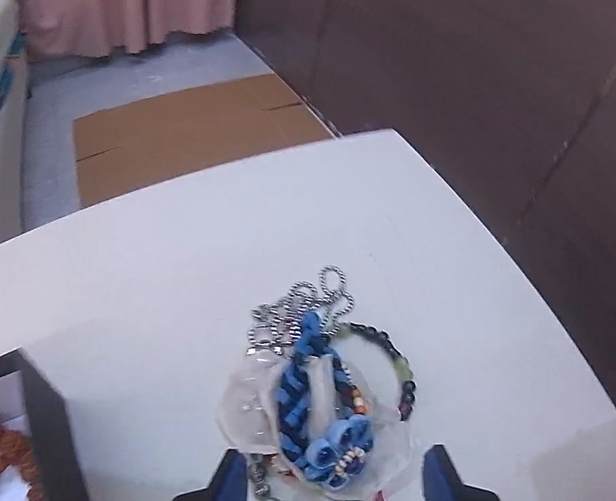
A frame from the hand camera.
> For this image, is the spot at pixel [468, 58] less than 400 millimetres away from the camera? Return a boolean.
False
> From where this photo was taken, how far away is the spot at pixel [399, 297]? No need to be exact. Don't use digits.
Two hundred sixty-two millimetres.
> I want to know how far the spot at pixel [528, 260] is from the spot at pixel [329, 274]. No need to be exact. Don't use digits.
Five hundred fifty-two millimetres.
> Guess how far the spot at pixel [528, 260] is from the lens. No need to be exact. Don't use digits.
Six hundred seventy-three millimetres.
